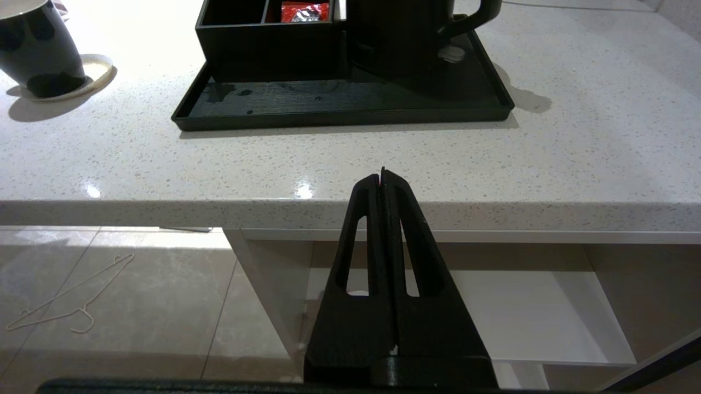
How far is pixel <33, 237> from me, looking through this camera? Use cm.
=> 130.2 centimetres
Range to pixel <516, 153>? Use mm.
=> 327 millimetres
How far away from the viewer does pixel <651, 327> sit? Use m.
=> 0.477 metres
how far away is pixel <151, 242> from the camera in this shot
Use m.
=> 1.247 metres
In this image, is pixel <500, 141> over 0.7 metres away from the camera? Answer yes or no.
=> No
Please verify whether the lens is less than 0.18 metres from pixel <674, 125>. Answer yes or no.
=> No
